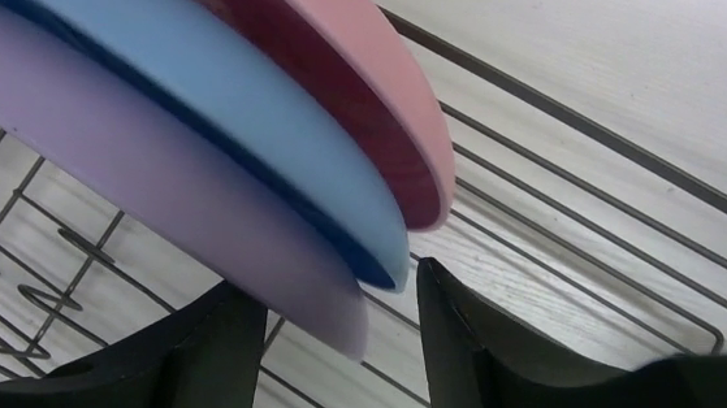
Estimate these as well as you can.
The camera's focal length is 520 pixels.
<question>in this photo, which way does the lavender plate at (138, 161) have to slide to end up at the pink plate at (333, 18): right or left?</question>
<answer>Right.</answer>
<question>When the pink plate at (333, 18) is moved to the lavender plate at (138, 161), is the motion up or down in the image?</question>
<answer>Down.</answer>
